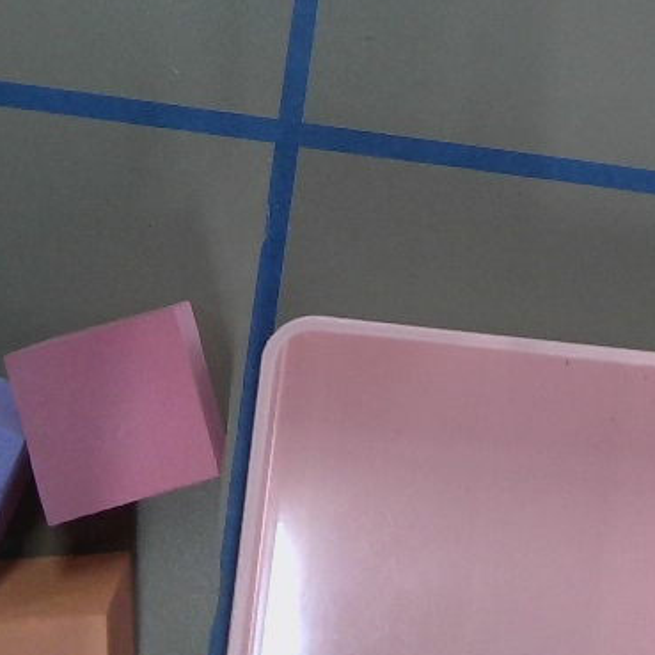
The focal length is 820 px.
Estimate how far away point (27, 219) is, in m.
0.33
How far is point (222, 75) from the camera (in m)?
0.34
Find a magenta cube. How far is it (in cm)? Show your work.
Location: (118, 410)
Opposite edges: (94, 326), (142, 498)
Size in pixels = √((142 - 94)² + (498 - 326)²) = 179 px
Real size ≈ 6.1 cm
Distance = focal length · real size / size in pixels = 820 · 6.1 / 179 = 27.9 cm
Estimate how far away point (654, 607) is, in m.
0.35
